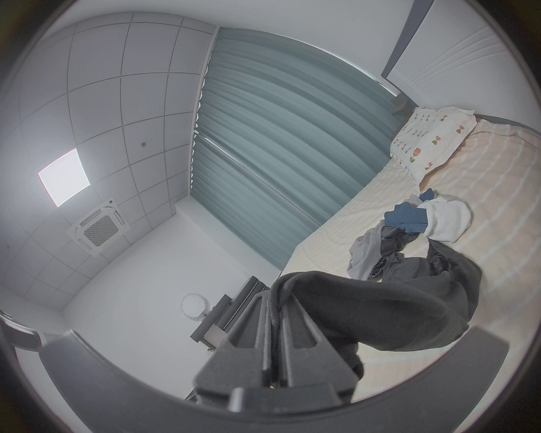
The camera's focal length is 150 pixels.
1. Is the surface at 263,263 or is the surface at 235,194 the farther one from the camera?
surface at 263,263
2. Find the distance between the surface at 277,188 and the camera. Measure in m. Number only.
2.00
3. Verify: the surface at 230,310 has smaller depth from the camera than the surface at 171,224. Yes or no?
Yes
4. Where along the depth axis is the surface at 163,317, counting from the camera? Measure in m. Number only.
2.05
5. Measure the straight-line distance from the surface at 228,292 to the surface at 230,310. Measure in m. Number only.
0.55
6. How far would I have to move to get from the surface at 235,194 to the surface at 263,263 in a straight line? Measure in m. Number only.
1.59
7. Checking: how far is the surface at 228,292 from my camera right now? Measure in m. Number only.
2.80
